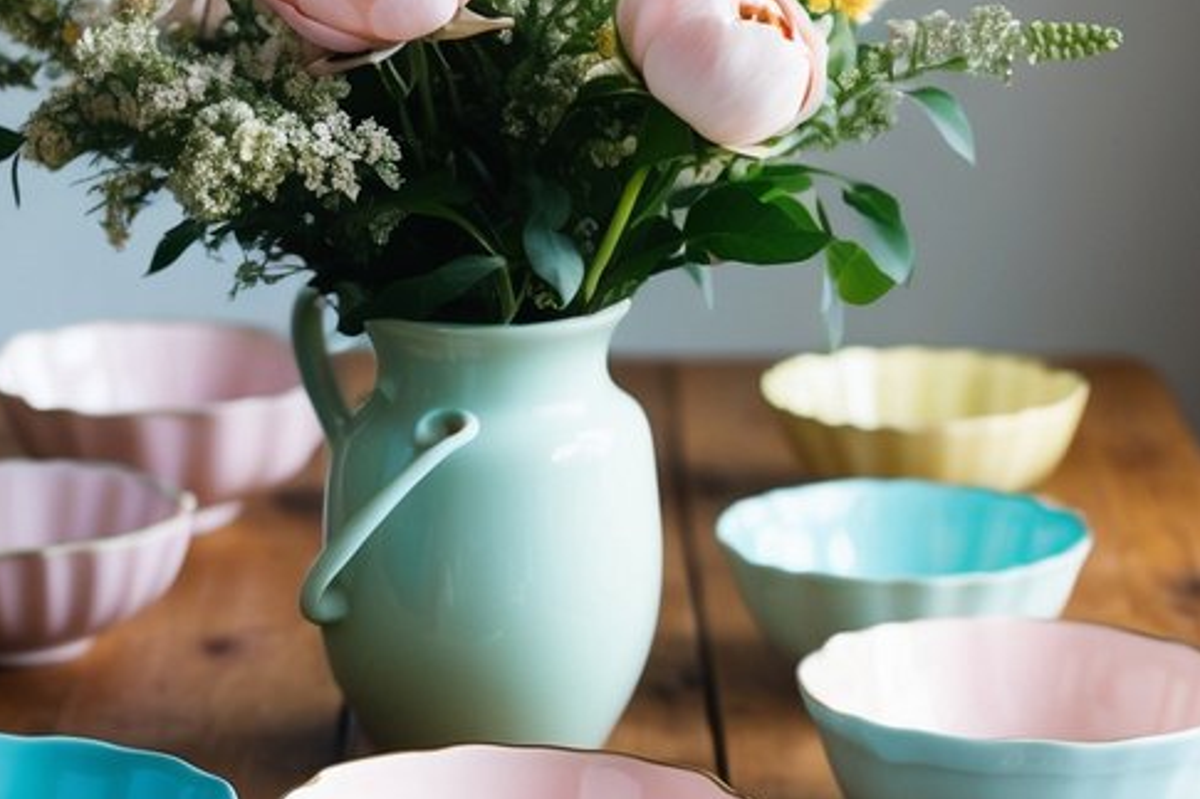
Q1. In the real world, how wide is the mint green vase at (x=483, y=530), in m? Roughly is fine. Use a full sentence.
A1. The width of the mint green vase at (x=483, y=530) is 0.12 metres.

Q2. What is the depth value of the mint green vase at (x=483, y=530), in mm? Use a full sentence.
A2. The distance from the camera to the mint green vase at (x=483, y=530) is 1719 millimetres.

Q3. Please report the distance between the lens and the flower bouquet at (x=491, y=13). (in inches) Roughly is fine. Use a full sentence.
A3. The estimated depth of the flower bouquet at (x=491, y=13) from the camera is 66 inches.

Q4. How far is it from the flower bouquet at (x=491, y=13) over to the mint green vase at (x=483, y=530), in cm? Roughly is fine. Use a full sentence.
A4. The flower bouquet at (x=491, y=13) and the mint green vase at (x=483, y=530) sit about 19 centimetres from each other.

